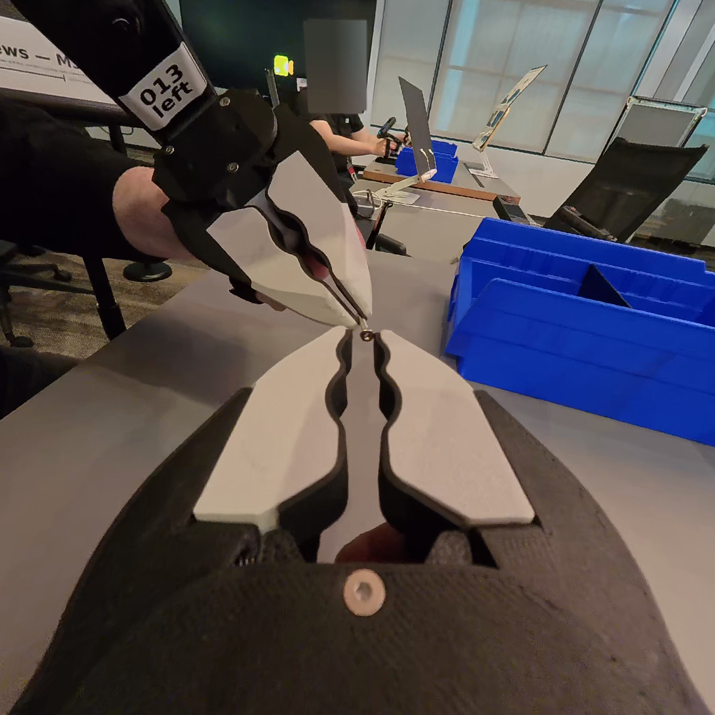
1. Give me the range from the camera to pixel <60, 73>.
I'd say 17.2 inches.
2. For the log: distance between the blue bin at pixel <618, 341> and pixel <513, 231>?
Around 8.5 inches.
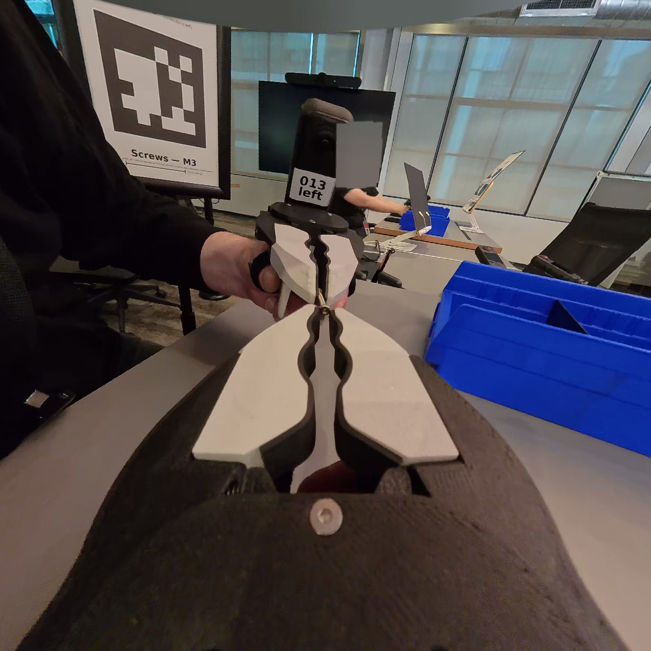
3. Give me the range from the camera to the divider at pixel <542, 345>.
I'd say 9.5 inches.
4. For the log: distance between pixel <640, 518> and pixel <222, 188>?
Around 29.9 inches.
